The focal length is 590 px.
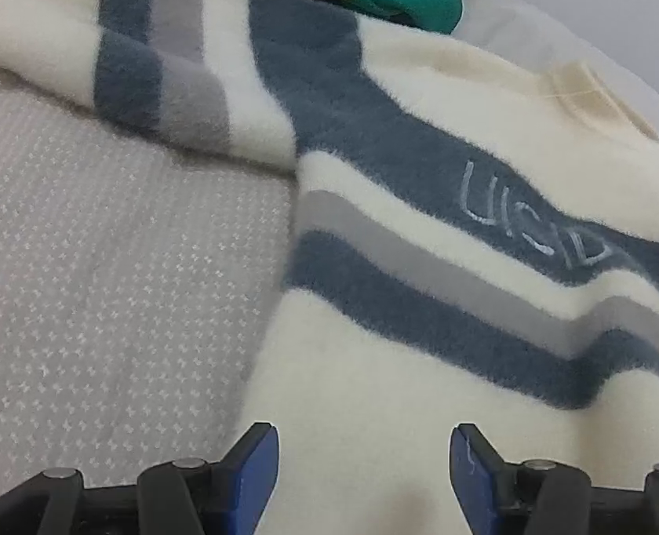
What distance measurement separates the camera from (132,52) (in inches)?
10.72

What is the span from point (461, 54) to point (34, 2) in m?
0.310

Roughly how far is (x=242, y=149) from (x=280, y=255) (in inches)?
2.55

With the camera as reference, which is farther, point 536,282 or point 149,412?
point 536,282

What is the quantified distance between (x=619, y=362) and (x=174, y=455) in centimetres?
18.0

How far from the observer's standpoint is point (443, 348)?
0.730 feet

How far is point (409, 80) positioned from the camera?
38.2 centimetres

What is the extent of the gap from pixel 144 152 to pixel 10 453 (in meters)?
0.162

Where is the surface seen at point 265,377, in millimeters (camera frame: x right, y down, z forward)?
(-21, 35, 185)

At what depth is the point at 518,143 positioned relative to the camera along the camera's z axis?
1.233 ft

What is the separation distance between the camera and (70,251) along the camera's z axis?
0.691 feet

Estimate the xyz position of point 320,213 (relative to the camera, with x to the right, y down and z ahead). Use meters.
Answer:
(-0.004, -0.023, 0.247)

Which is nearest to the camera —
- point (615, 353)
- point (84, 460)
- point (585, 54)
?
point (84, 460)

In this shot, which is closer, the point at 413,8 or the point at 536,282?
the point at 536,282

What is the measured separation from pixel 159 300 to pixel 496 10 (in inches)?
24.57

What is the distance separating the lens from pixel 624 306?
25.0 cm

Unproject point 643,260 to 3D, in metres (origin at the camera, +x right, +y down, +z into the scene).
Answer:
(0.188, -0.007, 0.314)

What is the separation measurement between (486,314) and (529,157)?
0.169 metres

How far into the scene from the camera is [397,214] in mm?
270

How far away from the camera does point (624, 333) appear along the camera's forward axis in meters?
0.235

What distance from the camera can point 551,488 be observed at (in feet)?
0.297

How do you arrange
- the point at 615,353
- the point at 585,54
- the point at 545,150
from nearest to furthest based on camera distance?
1. the point at 615,353
2. the point at 545,150
3. the point at 585,54

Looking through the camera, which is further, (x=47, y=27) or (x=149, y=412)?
(x=47, y=27)
